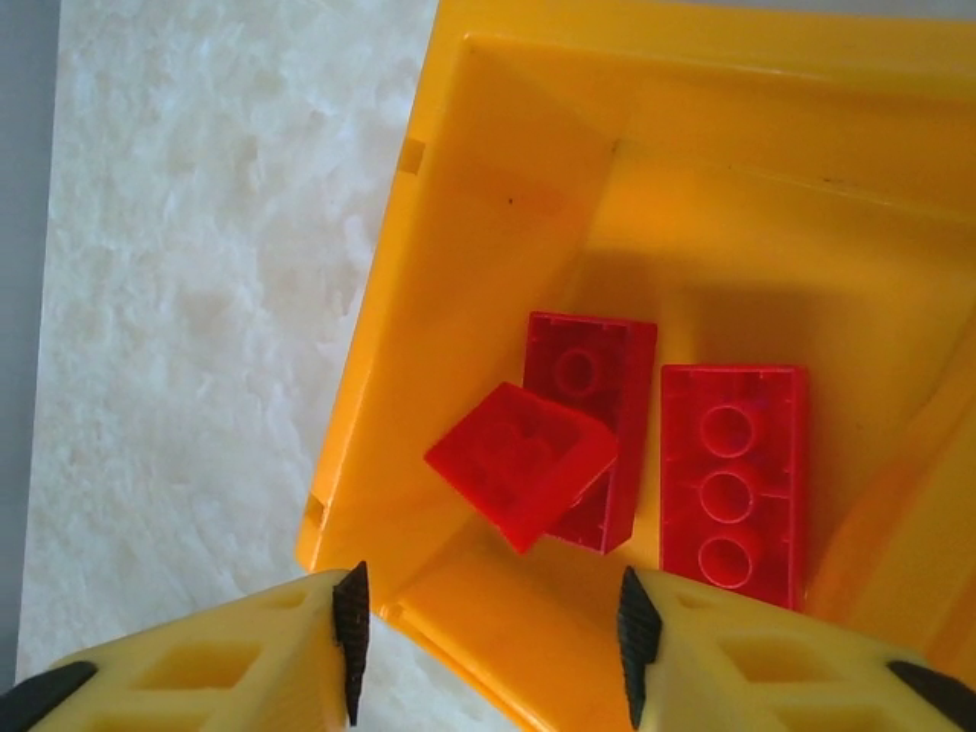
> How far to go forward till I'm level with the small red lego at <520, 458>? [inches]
2.4 in more.
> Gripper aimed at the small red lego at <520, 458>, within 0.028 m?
yes
